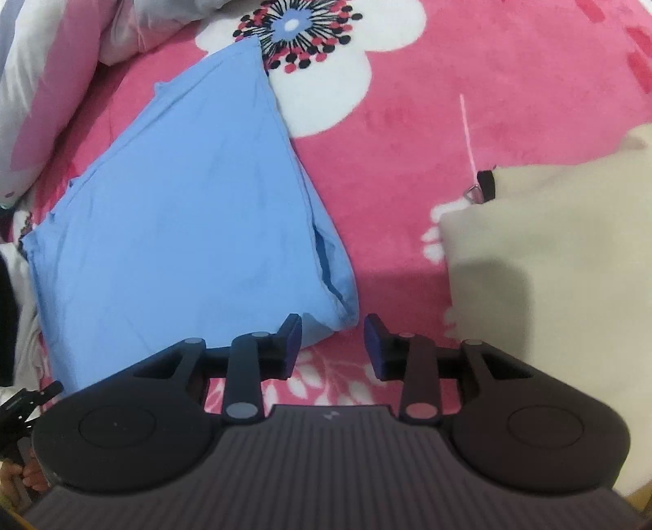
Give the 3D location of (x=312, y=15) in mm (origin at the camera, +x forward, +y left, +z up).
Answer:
(191, 17, 206)

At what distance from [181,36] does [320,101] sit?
214 millimetres

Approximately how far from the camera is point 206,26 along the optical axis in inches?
8.78

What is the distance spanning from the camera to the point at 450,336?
0.532ft

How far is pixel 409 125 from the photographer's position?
172 millimetres

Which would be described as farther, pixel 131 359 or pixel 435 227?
pixel 131 359

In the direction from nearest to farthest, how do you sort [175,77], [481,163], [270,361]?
1. [270,361]
2. [481,163]
3. [175,77]

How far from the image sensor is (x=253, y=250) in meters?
0.191

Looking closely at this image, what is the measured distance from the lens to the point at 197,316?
0.203 m

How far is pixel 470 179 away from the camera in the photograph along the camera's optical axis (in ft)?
0.526

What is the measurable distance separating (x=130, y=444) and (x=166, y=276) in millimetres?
196

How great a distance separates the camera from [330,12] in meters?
0.187

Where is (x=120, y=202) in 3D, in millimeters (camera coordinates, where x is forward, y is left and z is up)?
(231, 200, 56)

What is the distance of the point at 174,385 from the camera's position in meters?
0.061

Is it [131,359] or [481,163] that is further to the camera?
[131,359]

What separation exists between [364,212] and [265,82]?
0.124m

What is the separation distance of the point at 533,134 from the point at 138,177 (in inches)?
12.19

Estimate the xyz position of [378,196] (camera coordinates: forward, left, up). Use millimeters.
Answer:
(177, -27, 39)

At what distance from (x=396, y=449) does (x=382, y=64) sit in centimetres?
21.7

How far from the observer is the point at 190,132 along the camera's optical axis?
20.8cm

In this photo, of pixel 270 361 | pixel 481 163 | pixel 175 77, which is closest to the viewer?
pixel 270 361

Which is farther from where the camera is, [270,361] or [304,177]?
[304,177]

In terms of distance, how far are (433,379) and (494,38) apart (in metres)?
0.228
